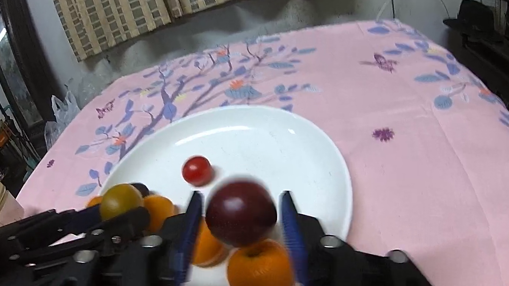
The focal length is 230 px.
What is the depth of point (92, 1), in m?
0.837
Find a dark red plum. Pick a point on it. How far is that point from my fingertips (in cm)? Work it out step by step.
Where the fingertips would meet: pixel (244, 203), depth ≈ 12.9 cm
Dark red plum: pixel (241, 212), depth ≈ 10.5 cm
Ahead = object depth - fingertip depth = 10.5 - 12.9 = -2.4 cm
Right of the fingertips ≈ -0.2 cm
Down from the fingertips ≈ -0.2 cm
Straight-line distance = √(ahead² + right² + down²) = √((-2.4)² + (-0.2)² + (-0.2)²) = 2.4 cm
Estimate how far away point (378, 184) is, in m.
0.184
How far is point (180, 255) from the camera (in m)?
0.070
